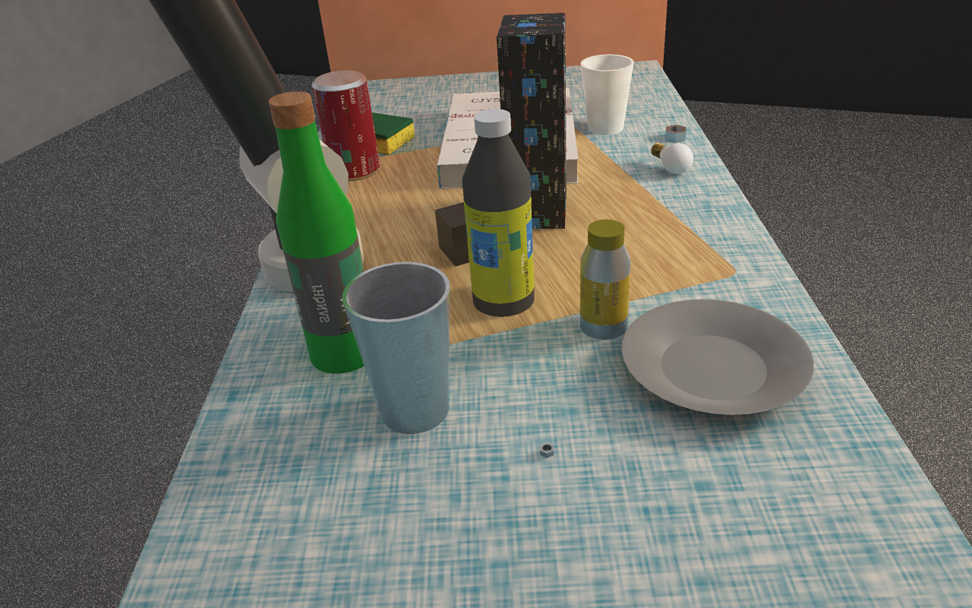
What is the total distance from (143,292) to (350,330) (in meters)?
1.845

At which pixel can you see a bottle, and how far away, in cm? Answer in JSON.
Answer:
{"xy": [604, 281], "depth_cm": 64.2}

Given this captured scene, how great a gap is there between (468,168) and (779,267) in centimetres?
32.6

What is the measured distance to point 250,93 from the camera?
65.9 cm

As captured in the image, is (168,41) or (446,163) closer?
(446,163)

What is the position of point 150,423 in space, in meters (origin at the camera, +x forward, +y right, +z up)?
(1.785, -0.774, -0.276)

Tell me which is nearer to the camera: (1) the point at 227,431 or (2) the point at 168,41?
(1) the point at 227,431

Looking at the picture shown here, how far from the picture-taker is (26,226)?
2669mm

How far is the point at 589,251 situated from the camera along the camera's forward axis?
25.27 inches

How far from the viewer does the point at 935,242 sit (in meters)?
2.203

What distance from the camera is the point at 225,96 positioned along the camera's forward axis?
0.658 meters

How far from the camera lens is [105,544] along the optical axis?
1503 mm

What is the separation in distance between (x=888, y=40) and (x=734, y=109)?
58.0 cm

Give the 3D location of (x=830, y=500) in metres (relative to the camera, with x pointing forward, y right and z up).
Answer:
(0.516, 0.230, -0.131)

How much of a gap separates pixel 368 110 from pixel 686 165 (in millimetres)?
389

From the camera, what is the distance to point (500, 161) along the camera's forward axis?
0.638 m

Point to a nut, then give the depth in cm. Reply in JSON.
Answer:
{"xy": [675, 134], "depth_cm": 100.2}

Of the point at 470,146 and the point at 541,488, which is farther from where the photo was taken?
the point at 470,146

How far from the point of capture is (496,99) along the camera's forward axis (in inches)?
43.03
